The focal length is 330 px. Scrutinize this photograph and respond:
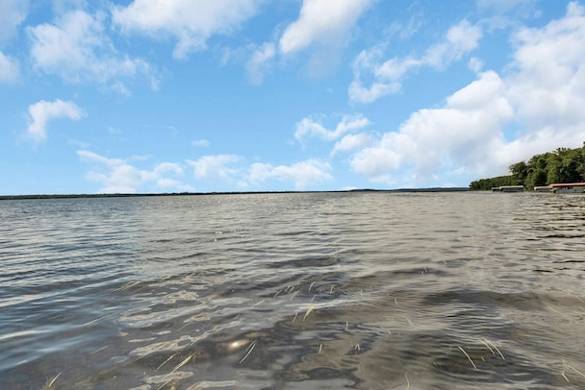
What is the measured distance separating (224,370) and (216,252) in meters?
10.8

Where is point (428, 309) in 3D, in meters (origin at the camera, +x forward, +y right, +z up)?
(6.96, 2.84, -2.41)

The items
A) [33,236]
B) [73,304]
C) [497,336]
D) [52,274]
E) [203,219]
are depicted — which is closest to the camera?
[497,336]

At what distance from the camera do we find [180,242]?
19.2m

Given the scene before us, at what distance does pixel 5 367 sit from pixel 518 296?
10032 mm

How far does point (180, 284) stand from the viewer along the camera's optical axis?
9.75 m

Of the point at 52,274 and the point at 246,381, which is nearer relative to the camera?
the point at 246,381

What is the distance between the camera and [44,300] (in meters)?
8.72

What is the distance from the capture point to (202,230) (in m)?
26.3

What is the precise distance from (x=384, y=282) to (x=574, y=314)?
3948 mm

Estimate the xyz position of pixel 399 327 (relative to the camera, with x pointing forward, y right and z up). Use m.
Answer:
(6.06, 1.95, -2.41)

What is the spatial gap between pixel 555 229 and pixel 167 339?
24.3m

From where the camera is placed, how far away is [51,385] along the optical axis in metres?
4.57

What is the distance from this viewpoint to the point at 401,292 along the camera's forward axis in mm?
8212

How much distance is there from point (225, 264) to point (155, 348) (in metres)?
6.82

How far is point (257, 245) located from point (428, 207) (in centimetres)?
4112

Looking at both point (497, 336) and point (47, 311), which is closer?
point (497, 336)

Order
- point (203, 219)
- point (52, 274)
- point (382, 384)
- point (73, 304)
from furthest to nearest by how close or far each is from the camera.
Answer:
point (203, 219) → point (52, 274) → point (73, 304) → point (382, 384)

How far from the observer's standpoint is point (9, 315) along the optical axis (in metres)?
7.67

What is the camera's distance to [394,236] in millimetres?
18521

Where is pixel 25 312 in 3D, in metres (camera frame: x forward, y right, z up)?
(7.81, -6.35, -2.81)

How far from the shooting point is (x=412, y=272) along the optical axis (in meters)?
10.3

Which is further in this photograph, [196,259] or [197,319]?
[196,259]
